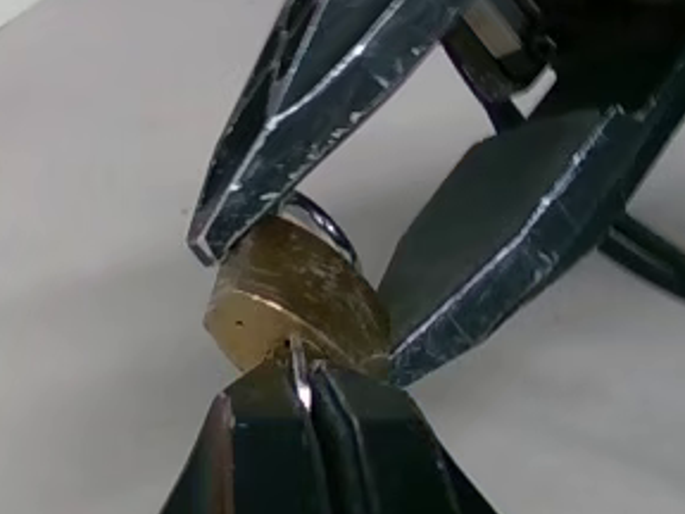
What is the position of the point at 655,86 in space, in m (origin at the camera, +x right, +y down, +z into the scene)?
(0.041, -0.022, 0.133)

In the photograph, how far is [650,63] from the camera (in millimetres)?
140

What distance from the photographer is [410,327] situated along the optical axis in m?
0.114

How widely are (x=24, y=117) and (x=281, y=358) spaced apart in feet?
0.827

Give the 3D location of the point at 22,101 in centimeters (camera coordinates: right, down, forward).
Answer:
(-11.3, -5.6, 32.7)

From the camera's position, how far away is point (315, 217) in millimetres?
114

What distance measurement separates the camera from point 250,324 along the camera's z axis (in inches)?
3.97

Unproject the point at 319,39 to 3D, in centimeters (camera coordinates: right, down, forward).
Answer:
(-0.3, -2.5, 11.0)

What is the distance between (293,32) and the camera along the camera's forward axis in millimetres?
113

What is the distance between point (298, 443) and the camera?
0.074 meters

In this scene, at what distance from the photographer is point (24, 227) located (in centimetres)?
27.8

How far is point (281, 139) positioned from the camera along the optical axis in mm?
108

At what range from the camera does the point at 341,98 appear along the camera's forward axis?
4.34 inches
